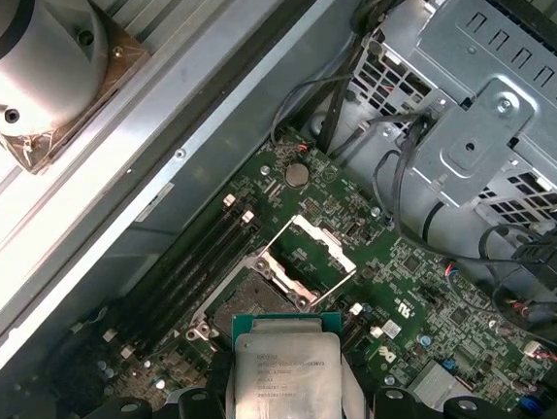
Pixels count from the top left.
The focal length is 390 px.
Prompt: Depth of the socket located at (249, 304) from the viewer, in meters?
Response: 0.320 m.

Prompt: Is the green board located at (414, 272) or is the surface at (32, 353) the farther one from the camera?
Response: The green board located at (414, 272).

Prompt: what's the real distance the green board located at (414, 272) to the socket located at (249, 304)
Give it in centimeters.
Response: 14.2 cm.

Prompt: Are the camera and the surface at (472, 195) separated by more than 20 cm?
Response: Yes.

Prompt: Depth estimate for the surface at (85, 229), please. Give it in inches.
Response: 7.0 in.

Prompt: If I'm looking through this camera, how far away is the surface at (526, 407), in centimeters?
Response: 31.1 cm.

